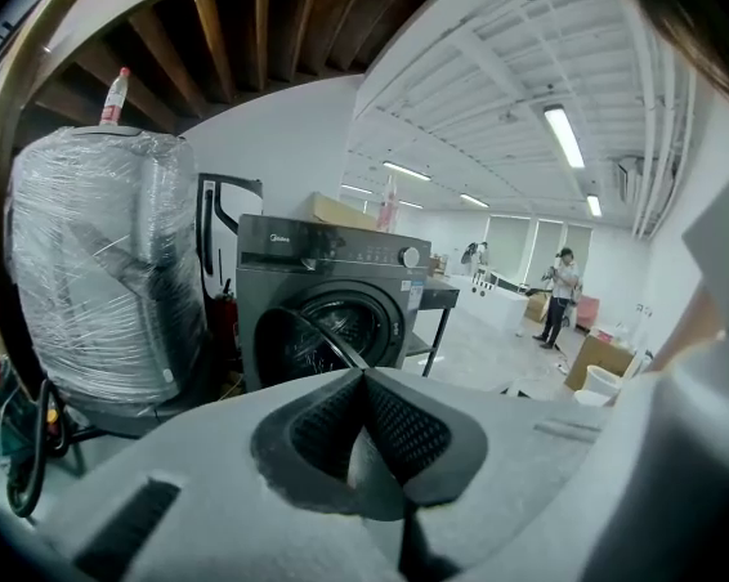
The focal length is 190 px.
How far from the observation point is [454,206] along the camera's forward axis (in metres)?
5.58

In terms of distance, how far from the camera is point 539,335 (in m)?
2.84

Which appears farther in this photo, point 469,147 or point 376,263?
point 469,147

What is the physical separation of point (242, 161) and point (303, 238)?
1.55 metres

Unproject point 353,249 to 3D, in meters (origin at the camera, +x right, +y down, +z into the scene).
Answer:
(-0.030, -0.114, 0.520)

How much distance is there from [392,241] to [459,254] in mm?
5880

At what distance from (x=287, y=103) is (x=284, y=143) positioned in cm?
39.5

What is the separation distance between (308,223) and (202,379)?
76.3 cm

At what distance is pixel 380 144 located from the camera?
313.2 centimetres

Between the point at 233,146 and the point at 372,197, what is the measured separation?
4418 mm

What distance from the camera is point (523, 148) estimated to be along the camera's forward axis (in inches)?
77.46

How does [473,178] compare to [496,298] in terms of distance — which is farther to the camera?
[473,178]

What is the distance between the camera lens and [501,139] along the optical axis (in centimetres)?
198.8

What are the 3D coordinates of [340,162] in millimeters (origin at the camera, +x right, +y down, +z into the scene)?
(-237, -1274, 1692)

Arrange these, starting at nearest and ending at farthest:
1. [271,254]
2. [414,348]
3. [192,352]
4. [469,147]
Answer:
[271,254], [192,352], [414,348], [469,147]

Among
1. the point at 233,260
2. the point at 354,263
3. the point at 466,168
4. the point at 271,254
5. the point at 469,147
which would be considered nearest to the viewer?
the point at 271,254

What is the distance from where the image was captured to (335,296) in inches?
21.81

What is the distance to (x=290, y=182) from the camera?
155.3cm

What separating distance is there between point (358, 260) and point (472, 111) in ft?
8.93

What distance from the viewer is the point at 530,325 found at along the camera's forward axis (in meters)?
3.28

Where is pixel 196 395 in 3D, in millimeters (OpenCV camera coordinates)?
(-627, 413, 557)

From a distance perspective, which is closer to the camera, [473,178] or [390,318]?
[390,318]

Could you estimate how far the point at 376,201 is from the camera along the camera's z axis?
5.21 metres
